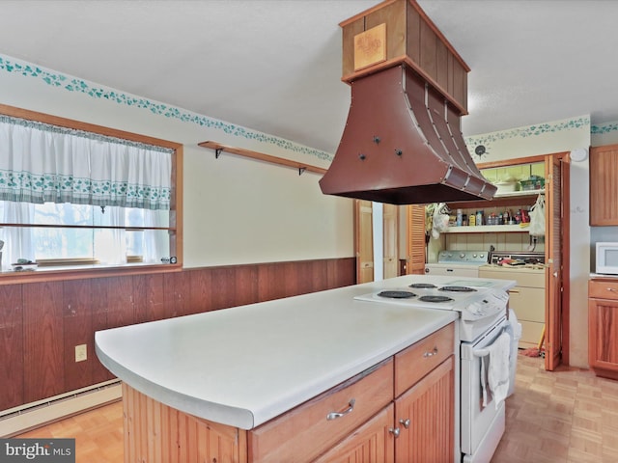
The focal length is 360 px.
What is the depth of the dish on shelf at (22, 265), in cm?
225.4
